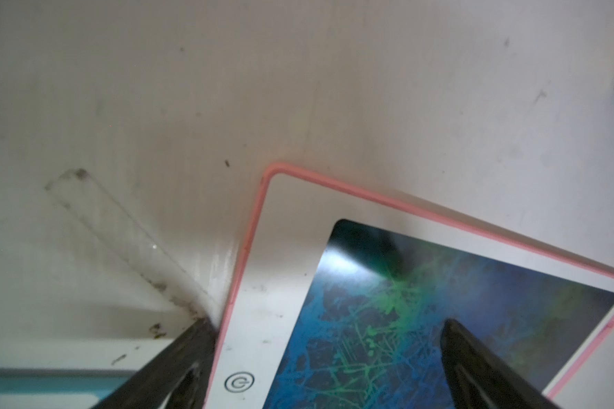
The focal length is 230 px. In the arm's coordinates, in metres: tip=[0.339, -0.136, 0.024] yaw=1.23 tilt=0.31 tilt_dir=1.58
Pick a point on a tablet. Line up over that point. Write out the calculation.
Tablet: at (357, 271)
Where the gripper would land: (320, 312)
Error right in the image ≈ 0.017 m
Error up in the image ≈ 0.018 m
Image right, in the arm's axes = (cos(yaw), sin(yaw)) = (cos(1.23), sin(1.23)) = (0.334, 0.942)
Image up, in the arm's axes = (-sin(yaw), cos(yaw)) = (-0.942, 0.334)
Move = error right * image right + error up * image up = 0.017 * (0.334, 0.942) + 0.018 * (-0.942, 0.334) = (-0.011, 0.022) m
Target = tip + move = (0.339, -0.136) + (-0.011, 0.022) = (0.328, -0.114) m
Length of the move = sqrt((-0.011)^2 + 0.022^2) = 0.025 m
Lined up before moving (within 0.02 m)? 0.025 >= 0.02, so no
